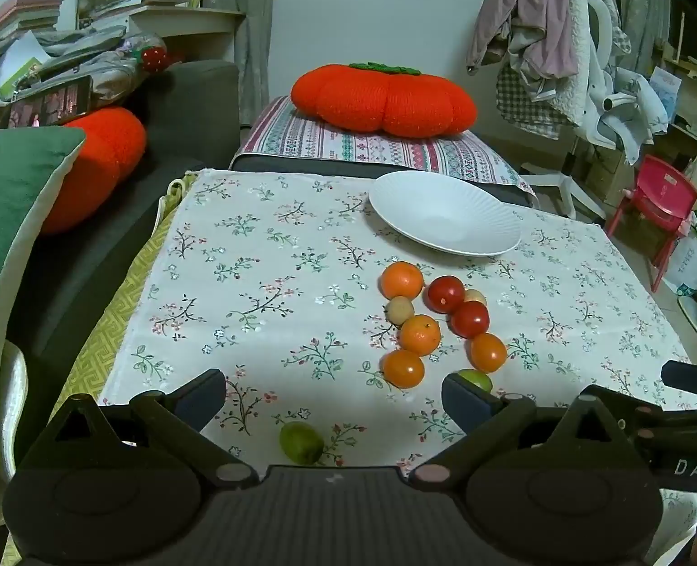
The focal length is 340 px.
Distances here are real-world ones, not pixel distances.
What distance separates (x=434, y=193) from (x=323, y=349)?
1.062 feet

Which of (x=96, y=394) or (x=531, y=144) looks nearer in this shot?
(x=96, y=394)

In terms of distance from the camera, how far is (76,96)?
0.30 m

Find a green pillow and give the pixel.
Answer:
[13, 204]

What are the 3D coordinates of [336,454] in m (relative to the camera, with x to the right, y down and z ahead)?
(-0.008, 0.123, 0.221)

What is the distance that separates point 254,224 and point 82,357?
26.3 cm

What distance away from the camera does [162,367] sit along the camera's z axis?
9.86 inches

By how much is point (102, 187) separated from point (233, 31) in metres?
1.70

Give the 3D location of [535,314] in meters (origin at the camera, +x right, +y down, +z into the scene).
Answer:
(0.221, 0.035, 0.353)

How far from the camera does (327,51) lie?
161.4cm

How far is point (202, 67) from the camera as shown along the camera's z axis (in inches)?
18.39

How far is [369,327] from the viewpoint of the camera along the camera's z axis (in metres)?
0.32

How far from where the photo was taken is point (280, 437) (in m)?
0.21

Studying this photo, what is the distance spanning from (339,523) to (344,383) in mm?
225

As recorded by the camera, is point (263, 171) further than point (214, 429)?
Yes

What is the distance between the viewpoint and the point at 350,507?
5.0cm

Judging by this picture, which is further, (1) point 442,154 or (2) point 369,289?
(1) point 442,154

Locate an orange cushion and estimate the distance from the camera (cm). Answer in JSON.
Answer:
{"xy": [99, 164], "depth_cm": 29.8}

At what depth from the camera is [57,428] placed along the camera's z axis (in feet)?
0.19
